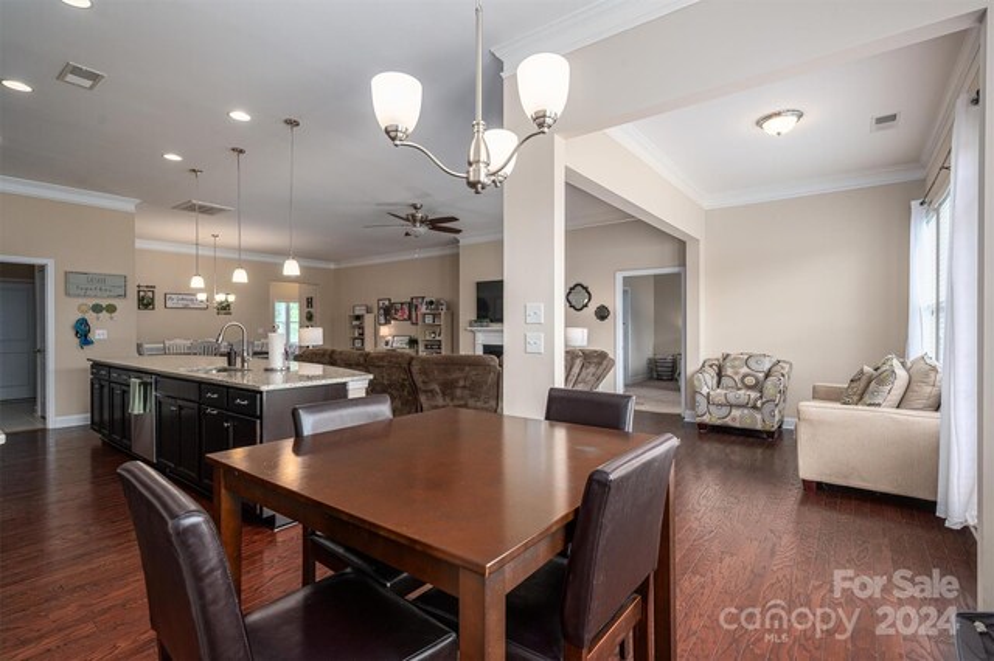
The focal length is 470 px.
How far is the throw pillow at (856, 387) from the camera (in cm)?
374.2
